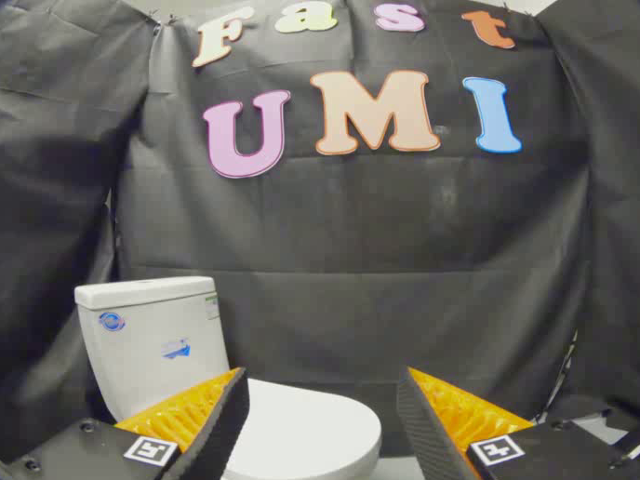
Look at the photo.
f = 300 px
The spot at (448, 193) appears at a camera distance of 29.6 inches.
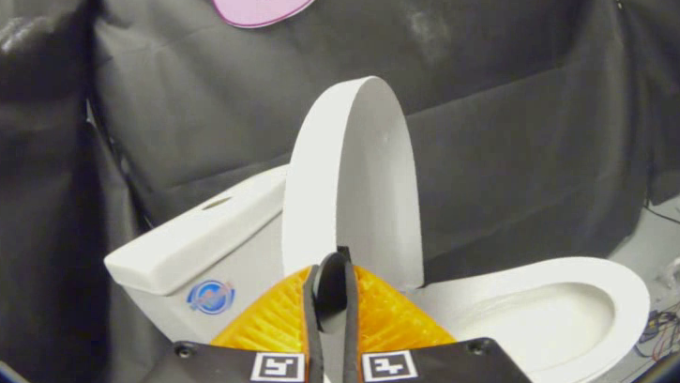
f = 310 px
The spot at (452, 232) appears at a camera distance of 27.0 inches.
